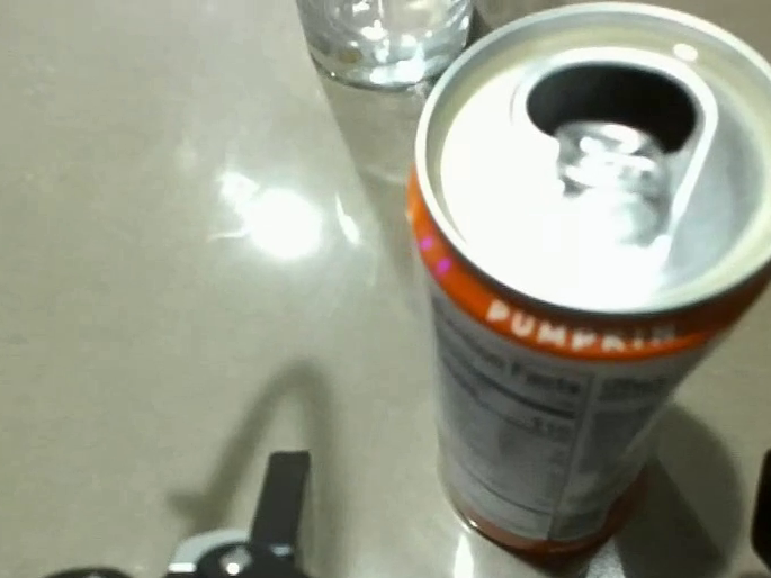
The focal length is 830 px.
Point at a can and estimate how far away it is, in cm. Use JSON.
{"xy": [549, 417], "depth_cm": 13.6}
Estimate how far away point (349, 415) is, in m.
0.248
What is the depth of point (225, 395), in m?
0.255
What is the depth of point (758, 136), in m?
0.118
